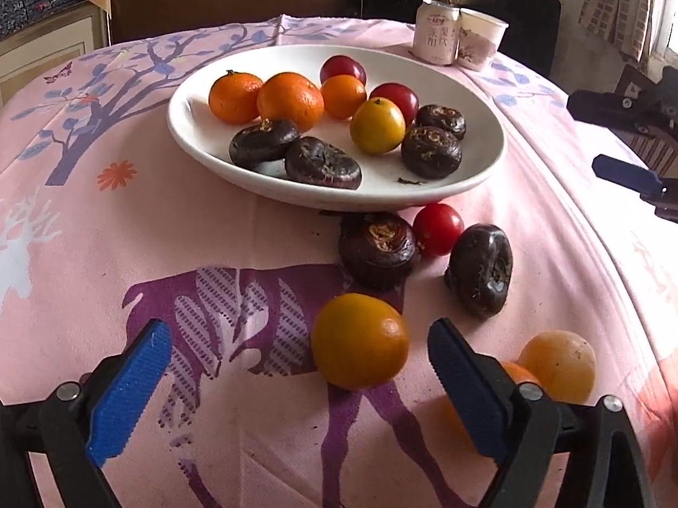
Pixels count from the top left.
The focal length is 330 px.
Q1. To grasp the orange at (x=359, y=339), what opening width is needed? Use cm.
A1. 3.6

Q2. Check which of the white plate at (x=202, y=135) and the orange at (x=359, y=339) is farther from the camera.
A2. white plate

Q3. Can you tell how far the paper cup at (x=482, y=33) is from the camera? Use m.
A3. 0.347

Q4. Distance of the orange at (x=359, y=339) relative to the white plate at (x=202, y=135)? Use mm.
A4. 180

